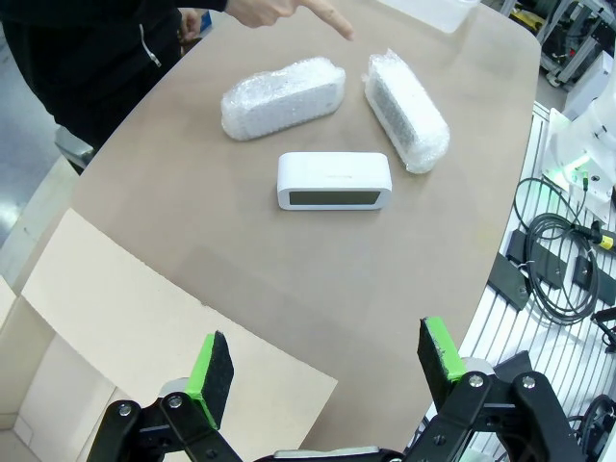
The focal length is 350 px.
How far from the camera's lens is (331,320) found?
0.414 m

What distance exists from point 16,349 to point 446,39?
0.876 m

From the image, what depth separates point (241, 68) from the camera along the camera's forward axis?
0.527 metres

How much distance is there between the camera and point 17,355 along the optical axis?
31.9cm

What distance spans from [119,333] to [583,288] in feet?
2.708

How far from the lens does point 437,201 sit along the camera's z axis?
46.6cm

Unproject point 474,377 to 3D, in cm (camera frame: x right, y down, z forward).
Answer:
(5.1, 4.3, 9.0)

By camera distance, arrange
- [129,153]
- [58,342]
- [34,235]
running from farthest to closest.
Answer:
1. [34,235]
2. [129,153]
3. [58,342]

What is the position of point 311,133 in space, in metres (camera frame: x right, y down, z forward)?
(0.007, -0.147, 0.492)

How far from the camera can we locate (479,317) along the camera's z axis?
1.840 feet

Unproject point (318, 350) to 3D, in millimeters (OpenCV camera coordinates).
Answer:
(14, 140, 402)

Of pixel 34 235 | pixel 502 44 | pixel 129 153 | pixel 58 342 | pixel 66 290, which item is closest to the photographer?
pixel 66 290

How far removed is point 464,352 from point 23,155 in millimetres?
2110

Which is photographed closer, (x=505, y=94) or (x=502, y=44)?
(x=505, y=94)

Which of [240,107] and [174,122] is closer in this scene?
[240,107]

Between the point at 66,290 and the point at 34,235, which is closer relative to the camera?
the point at 66,290

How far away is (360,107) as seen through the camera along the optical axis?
51.0cm

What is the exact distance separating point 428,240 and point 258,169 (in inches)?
9.88

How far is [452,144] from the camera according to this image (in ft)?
1.629

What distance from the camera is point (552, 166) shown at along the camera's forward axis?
2.137 feet

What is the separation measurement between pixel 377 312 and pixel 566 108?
2.170m

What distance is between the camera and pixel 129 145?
478 millimetres

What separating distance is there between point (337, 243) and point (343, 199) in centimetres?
5.8
